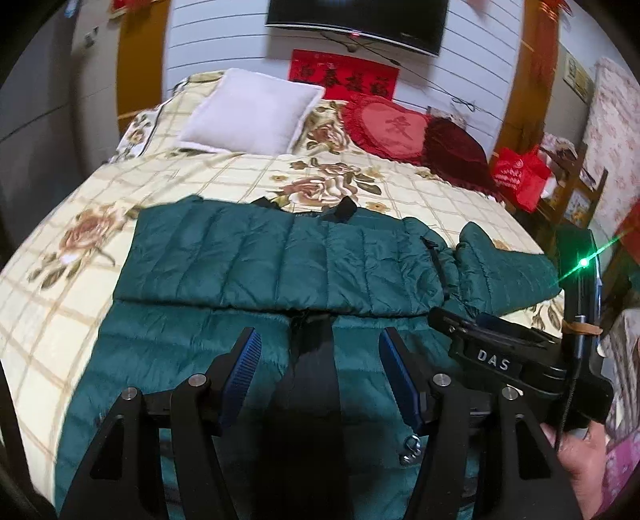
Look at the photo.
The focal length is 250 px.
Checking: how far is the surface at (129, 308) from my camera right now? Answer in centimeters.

Approx. 20.0 centimetres

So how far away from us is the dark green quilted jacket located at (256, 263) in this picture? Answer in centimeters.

Approx. 24.4 centimetres

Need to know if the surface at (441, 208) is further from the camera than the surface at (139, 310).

Yes

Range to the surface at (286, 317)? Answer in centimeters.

Approx. 23.2 centimetres

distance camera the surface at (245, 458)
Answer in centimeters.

Approx. 12.9 centimetres

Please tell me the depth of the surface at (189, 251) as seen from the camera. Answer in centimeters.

Approx. 25.0 centimetres

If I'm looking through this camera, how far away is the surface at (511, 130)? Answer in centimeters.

Approx. 88.3 centimetres

